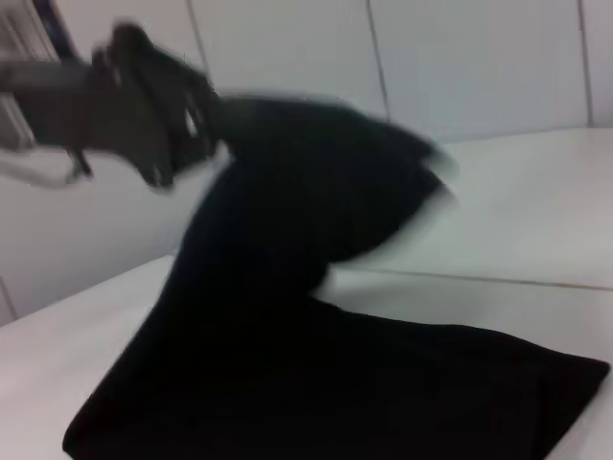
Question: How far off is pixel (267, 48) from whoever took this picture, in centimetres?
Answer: Around 102.5 cm.

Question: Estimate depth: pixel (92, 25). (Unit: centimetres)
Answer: Around 84.1 cm.

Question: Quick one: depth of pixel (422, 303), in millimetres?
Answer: Around 488 mm.

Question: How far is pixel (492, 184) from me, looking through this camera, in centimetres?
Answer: Around 80.0 cm.

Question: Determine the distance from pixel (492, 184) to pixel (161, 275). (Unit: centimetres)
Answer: Around 46.6 cm.

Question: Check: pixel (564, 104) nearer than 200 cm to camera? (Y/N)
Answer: Y.

